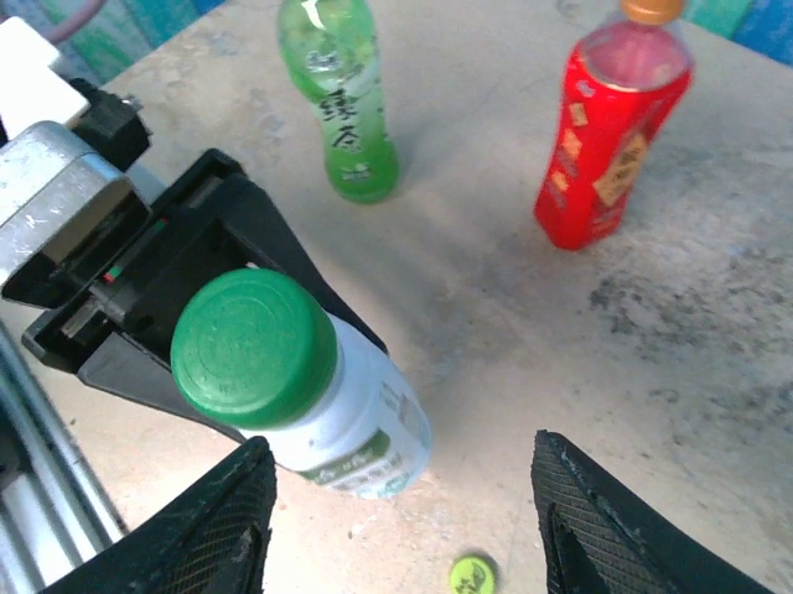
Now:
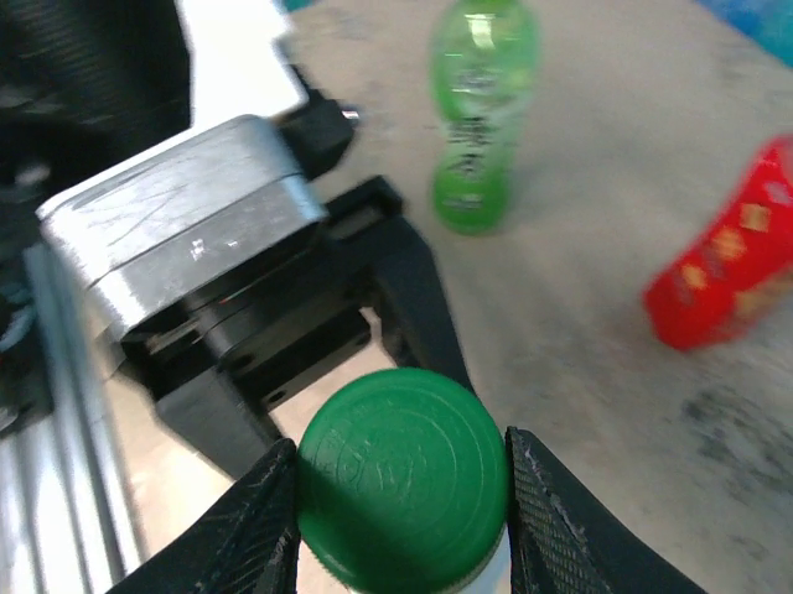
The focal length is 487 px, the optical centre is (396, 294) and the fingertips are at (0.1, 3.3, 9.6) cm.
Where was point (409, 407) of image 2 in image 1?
[235, 296]
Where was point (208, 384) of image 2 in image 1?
[115, 342]
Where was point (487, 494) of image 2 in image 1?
[297, 325]
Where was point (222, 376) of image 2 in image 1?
[125, 334]
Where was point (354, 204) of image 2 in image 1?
[197, 177]
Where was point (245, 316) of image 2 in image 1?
[129, 287]
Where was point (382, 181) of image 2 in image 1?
[216, 151]
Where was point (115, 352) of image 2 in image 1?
[32, 348]
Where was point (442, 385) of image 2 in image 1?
[255, 273]
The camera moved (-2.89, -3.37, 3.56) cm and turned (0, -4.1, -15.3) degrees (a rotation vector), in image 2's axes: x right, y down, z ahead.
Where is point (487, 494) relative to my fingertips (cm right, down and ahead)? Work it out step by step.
In image 1: (297, 325)
Lens distortion: small
Without the rotation = (297, 325) rotated by (0, 4.1, 15.3) degrees = (328, 302)
Disparity in y = 302 - 494 = -192 px
Pixels from centre = 302 - 294 = 8 px
Depth = (focal length * move down - pixels from centre * move ahead) / disparity = (487 * (-3.37) - 8 * 3.56) / (-192) = (-1641.19 - 28.48) / (-192) = -1669.67 / (-192) = 8.7 cm
Right of the camera = (x - centre x) * depth / focal length = (487 - 396) * 8.7 / 487 = 1.6 cm
Down from the camera = (y - centre y) * depth / focal length = (494 - 294) * 8.7 / 487 = 3.6 cm
From the fingertips = (right, down, depth) - fingertips = (1.6, 3.6, 8.7) - (0.1, 3.3, 9.6) = (1.5, 0.3, -0.9) cm
Would closing now pinch that exact spot? yes
